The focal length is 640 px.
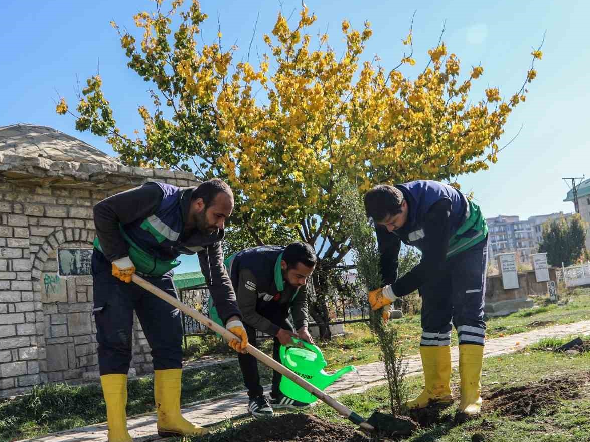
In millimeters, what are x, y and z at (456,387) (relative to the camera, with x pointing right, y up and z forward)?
(1387, -1429, 5565)

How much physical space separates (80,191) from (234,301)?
521cm

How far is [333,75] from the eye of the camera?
40.9ft

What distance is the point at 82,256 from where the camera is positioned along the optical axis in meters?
8.97

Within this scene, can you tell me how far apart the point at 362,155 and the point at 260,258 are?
23.5 ft

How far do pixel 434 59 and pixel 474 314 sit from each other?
1053 centimetres

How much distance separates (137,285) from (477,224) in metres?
2.56

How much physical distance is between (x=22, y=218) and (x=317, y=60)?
258 inches

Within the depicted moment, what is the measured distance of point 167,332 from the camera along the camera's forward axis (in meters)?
4.71

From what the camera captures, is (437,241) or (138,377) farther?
(138,377)

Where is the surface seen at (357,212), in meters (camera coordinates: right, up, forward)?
(0.47, 0.06, 4.81)

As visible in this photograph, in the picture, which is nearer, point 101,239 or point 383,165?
point 101,239

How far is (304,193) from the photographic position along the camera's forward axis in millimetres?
11456

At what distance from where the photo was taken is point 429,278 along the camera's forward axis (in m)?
4.52

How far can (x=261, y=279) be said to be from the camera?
5122mm

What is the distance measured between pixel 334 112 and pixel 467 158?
114 inches

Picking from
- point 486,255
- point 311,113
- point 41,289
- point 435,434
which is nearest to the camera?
point 435,434

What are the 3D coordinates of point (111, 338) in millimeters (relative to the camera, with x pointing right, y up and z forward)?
(-1265, -806, 4332)

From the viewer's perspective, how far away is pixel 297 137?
11485 millimetres

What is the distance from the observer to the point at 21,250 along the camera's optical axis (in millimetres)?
8208

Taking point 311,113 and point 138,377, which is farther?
point 311,113

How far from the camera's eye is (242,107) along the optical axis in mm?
12006

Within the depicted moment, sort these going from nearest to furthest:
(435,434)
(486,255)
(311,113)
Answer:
1. (435,434)
2. (486,255)
3. (311,113)
